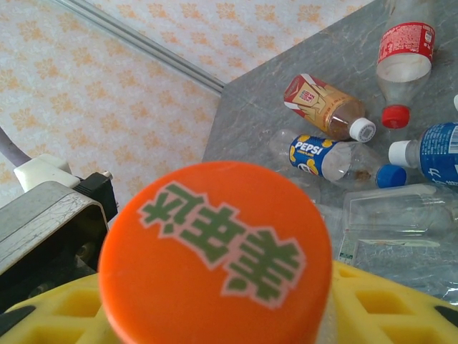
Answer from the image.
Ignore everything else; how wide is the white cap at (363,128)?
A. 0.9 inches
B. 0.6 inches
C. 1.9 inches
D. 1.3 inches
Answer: D
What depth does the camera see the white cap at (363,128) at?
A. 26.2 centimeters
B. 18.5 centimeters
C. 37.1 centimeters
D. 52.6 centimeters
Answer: C
